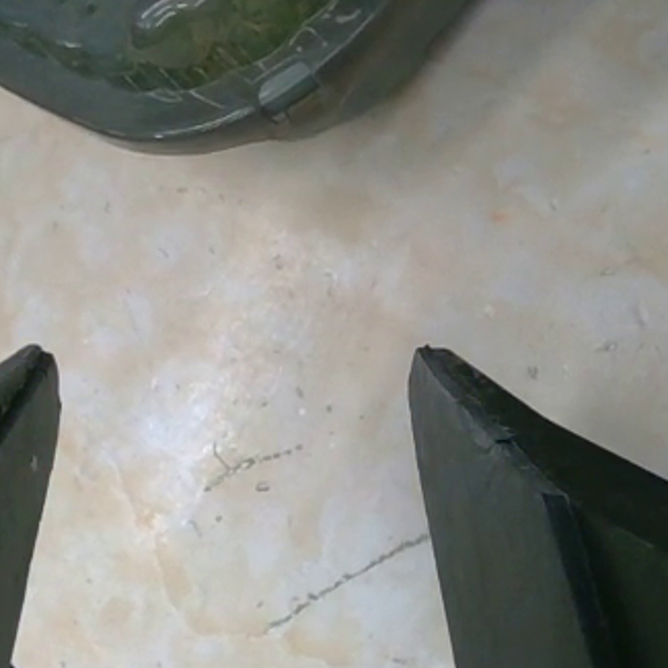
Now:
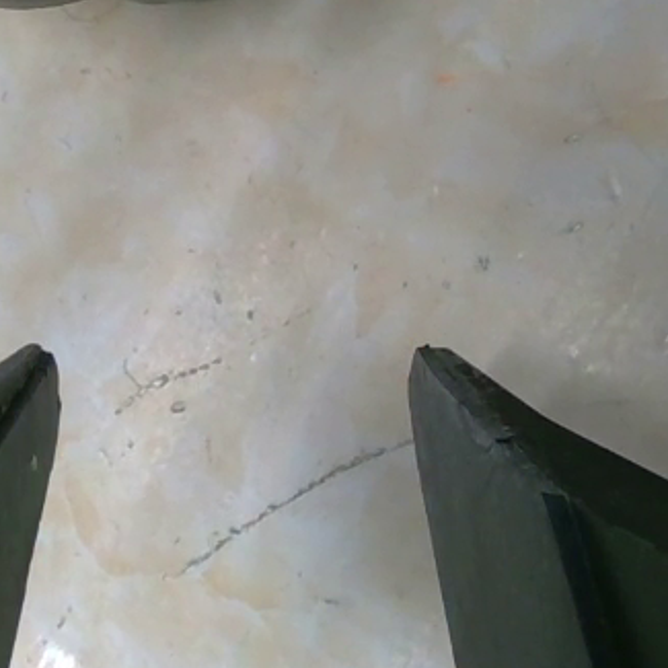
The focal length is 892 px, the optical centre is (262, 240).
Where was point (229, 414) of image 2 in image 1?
[308, 494]
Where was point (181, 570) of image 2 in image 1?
[264, 631]
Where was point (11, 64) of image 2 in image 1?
[114, 180]
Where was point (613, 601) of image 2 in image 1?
on the gripper
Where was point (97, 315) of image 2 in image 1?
[190, 403]
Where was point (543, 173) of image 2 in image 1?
[583, 300]
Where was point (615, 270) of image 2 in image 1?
[644, 383]
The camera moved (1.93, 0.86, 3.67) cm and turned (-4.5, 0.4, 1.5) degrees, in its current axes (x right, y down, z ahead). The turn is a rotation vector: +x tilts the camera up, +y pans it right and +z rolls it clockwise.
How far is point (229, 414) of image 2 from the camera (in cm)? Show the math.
Same point in image 1: (308, 494)
Lens distortion: small
With the camera's turn undone = (308, 494) rotated by (4.5, -0.4, -1.5) degrees = (307, 419)
Parallax in x = 307 - 229 = 78 px
Pixels from centre = 307 - 262 = 45 px
Depth = (focal length * move right - pixels from centre * move ahead) / parallax = (892 * 1.93 - 45 * 3.67) / 78 = (1721.56 - 165.15) / 78 = 1556.41 / 78 = 20.0 cm
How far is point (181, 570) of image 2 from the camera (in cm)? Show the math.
Same point in image 1: (264, 631)
Lens distortion: small
With the camera's turn undone = (264, 631) rotated by (4.5, -0.4, -1.5) degrees = (267, 550)
Parallax in x = 267 - 181 = 86 px
Pixels from centre = 267 - 262 = 5 px
Depth = (focal length * move right - pixels from centre * move ahead) / parallax = (892 * 1.93 - 5 * 3.67) / 86 = (1721.56 - 18.35) / 86 = 1703.21 / 86 = 19.8 cm
